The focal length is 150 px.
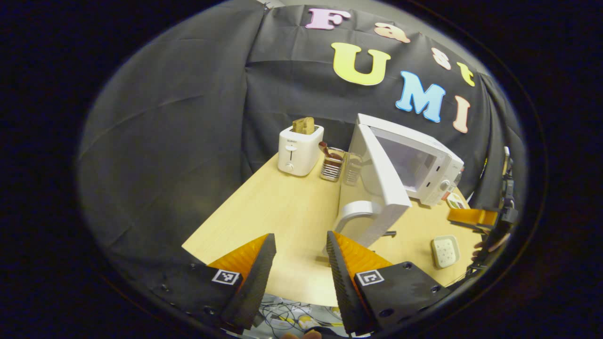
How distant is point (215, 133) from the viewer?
64.9 centimetres

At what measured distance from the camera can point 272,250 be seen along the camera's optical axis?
0.124 metres

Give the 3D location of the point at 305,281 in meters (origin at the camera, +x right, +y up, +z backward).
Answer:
(0.007, -0.267, -0.239)

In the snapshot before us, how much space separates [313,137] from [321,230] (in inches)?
13.50

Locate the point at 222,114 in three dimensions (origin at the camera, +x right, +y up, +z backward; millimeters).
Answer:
(-409, 337, -646)

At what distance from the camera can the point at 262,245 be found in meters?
0.114

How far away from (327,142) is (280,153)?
46.5 centimetres

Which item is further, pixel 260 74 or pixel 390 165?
pixel 260 74

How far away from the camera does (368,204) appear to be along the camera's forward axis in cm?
16.8

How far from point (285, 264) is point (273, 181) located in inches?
13.00

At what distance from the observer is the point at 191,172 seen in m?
0.575

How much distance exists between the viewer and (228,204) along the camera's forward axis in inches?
15.87

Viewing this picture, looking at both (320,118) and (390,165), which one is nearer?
(390,165)

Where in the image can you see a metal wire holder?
(333,165)

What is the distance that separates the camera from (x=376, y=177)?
6.92 inches

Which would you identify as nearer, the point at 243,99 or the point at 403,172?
the point at 403,172

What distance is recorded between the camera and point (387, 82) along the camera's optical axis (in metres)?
0.636

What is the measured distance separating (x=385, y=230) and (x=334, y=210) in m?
0.293

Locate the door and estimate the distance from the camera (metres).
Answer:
(384,189), 0.146 metres
